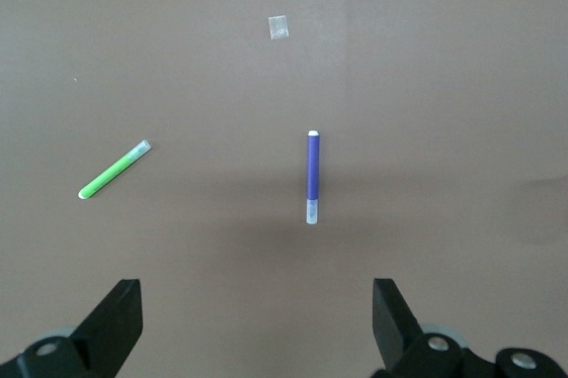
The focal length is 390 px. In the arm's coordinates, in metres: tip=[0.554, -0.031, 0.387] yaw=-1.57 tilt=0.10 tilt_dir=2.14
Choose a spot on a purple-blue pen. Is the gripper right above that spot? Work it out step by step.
Purple-blue pen: pixel (314, 137)
Spot straight below the gripper: (299, 144)
Offset right in the picture ≈ 0.022 m
Offset up in the picture ≈ 0.009 m
Picture right, in the arm's axes = (cos(yaw), sin(yaw)) = (cos(-1.57), sin(-1.57)) = (0.001, -1.000)
Picture up, in the arm's axes = (-sin(yaw), cos(yaw)) = (1.000, 0.001)
Move = offset right × picture right + offset up × picture up = 0.022 × (0.001, -1.000) + 0.009 × (1.000, 0.001) = (0.009, -0.022) m
Target = tip + move = (0.554, -0.031) + (0.009, -0.022) = (0.563, -0.053) m
Length of the move = √(0.009² + (-0.022)²) = 0.024 m
Lined up (within 0.02 m)? 0.024 ≥ 0.02, so no
